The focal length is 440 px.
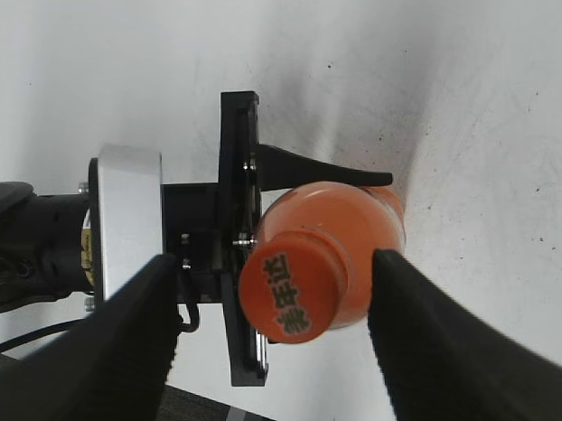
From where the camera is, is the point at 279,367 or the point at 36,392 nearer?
the point at 36,392

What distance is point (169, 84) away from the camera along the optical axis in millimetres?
381

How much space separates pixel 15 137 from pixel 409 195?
37.2cm

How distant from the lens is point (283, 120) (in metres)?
0.357

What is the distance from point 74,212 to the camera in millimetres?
234

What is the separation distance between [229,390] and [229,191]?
246 mm

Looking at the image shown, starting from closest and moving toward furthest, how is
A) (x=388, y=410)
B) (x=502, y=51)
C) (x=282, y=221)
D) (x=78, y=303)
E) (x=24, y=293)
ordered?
(x=282, y=221), (x=24, y=293), (x=502, y=51), (x=388, y=410), (x=78, y=303)

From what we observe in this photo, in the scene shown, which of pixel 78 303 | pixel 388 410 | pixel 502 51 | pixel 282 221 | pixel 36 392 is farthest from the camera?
pixel 78 303

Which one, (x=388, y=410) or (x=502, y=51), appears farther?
(x=388, y=410)

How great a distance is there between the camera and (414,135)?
33.0cm

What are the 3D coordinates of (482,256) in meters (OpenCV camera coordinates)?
(0.147, 0.033, 0.326)

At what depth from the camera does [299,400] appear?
381mm

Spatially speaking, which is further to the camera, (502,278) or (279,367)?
(279,367)

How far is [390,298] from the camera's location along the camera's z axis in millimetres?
102

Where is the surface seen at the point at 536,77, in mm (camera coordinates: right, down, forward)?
(175, -91, 304)

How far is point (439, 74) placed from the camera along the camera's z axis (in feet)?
1.051

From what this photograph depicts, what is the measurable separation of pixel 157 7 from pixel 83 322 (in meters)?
0.356

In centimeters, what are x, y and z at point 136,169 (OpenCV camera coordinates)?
(-5.1, -1.5, 15.7)

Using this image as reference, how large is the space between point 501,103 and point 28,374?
0.326 metres

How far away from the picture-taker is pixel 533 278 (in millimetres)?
319

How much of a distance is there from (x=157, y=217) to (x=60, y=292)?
0.409ft

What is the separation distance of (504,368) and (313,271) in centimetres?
5.4

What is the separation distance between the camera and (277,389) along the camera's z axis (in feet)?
1.264
